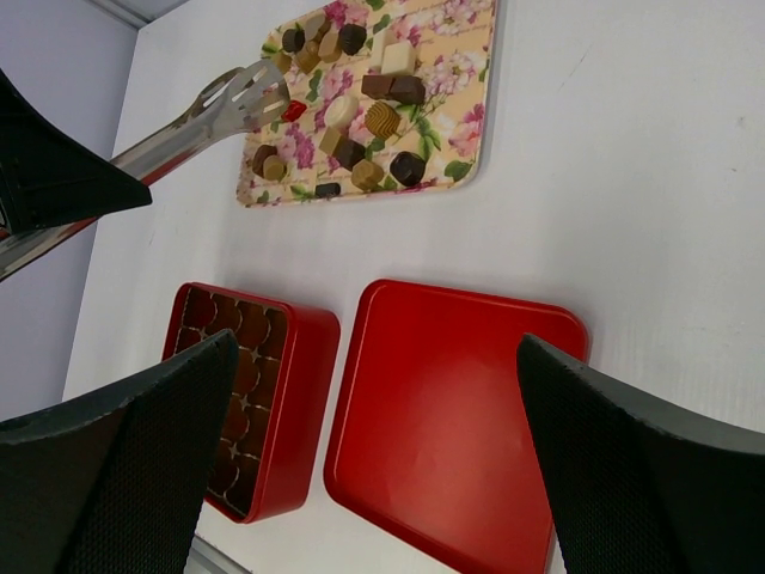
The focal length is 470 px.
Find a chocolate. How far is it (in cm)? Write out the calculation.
Location: (383, 120)
Edge pixels: (369, 108), (395, 133)
Size in pixels = √((395 − 369)² + (133 − 108)²) = 36 px
Physical size ≈ 3.1 cm
Distance = focal length × physical size ÷ size in pixels = 470 × 3.1 ÷ 36 = 40.5 cm
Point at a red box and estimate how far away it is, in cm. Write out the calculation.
Location: (305, 347)
Edge pixels: (217, 508), (261, 297)
Size in pixels = √((261 − 217)² + (508 − 297)²) = 216 px
Physical size ≈ 18.4 cm
Distance = focal length × physical size ÷ size in pixels = 470 × 18.4 ÷ 216 = 40.0 cm
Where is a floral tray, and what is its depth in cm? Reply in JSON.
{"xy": [464, 114], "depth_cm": 37.3}
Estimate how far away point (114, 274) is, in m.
0.713
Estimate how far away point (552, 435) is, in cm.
11.5
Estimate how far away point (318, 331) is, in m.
0.397
